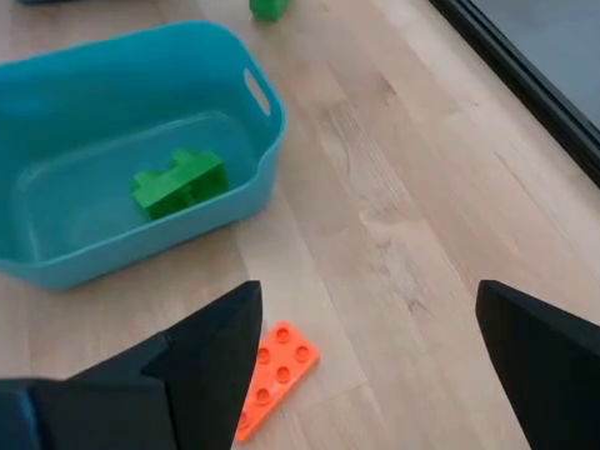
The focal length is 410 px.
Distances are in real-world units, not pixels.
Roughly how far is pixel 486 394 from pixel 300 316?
12.6cm

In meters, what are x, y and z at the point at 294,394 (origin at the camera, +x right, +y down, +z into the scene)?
(-0.003, 0.102, 0.244)

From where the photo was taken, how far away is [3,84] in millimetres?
284

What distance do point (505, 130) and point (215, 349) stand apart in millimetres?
366

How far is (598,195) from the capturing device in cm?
32.0

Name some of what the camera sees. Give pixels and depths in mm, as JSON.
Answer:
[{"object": "loose orange block", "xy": [275, 374], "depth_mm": 228}]

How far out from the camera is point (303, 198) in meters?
0.320

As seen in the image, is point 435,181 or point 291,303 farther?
point 435,181

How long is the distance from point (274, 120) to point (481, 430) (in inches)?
9.19

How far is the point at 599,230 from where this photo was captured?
301 mm

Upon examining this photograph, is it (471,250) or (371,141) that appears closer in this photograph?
(471,250)

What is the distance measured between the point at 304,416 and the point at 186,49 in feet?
0.901

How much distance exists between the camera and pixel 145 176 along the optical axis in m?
0.295

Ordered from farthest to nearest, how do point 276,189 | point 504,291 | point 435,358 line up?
1. point 276,189
2. point 435,358
3. point 504,291

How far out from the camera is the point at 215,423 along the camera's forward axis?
0.076 metres

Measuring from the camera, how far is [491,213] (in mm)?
311

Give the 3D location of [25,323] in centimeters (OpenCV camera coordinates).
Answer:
(-17.3, 6.2, 26.9)

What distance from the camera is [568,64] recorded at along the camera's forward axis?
173.1cm
